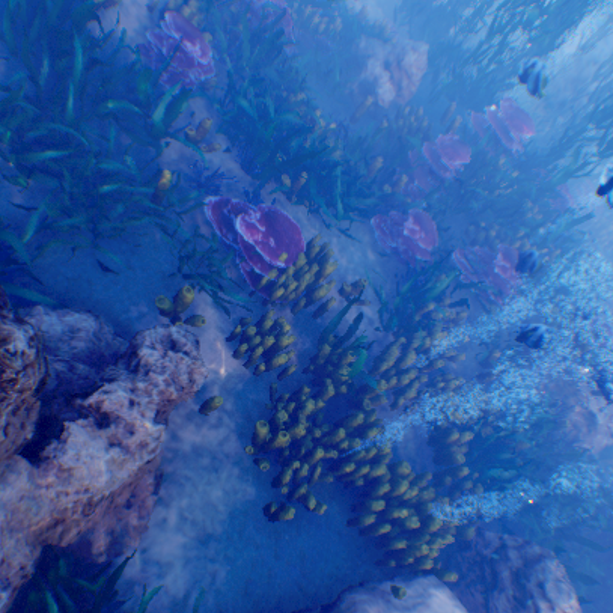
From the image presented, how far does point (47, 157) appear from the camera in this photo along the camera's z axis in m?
5.98

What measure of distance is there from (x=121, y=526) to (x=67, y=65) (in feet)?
20.5

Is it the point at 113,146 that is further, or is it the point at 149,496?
the point at 113,146

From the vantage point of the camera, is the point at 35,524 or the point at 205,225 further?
the point at 205,225

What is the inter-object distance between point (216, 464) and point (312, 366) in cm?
216

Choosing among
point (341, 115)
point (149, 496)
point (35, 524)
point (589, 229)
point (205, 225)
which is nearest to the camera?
point (35, 524)

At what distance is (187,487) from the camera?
5.35m

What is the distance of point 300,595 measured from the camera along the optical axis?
5444mm

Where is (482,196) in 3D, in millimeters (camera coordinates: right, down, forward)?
(3792, -2297, 11034)

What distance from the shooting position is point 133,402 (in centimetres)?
420

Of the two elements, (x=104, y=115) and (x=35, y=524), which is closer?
(x=35, y=524)

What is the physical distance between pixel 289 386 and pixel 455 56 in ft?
43.5

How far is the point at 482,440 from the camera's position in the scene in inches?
314

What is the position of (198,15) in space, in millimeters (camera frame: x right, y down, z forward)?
(-1883, -4884, 8876)

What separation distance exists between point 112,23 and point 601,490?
1126cm

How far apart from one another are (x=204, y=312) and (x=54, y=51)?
12.6ft

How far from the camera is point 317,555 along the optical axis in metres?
5.82

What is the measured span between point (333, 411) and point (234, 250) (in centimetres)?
287

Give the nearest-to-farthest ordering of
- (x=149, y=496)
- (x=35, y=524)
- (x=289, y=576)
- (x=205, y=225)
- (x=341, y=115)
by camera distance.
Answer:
(x=35, y=524) → (x=149, y=496) → (x=289, y=576) → (x=205, y=225) → (x=341, y=115)

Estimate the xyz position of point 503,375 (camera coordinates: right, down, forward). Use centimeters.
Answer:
(380, 139, 941)

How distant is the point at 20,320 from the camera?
133 inches

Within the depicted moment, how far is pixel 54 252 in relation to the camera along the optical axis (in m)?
5.89

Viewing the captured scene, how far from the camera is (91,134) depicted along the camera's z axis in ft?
22.9
